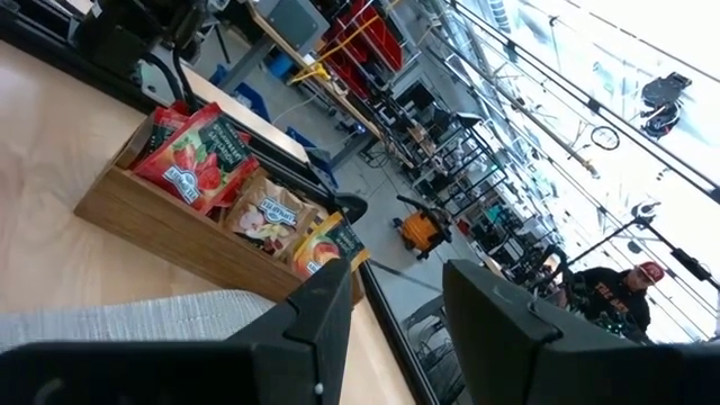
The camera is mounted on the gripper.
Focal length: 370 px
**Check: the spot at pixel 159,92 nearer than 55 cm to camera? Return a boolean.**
true

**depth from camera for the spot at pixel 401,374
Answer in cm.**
45.8 cm

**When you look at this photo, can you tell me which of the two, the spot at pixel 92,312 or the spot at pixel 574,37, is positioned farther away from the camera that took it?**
the spot at pixel 574,37

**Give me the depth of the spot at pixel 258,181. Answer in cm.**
29.8 cm

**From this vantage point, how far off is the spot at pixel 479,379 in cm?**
7.9 cm

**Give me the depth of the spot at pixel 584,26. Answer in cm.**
385.8 cm

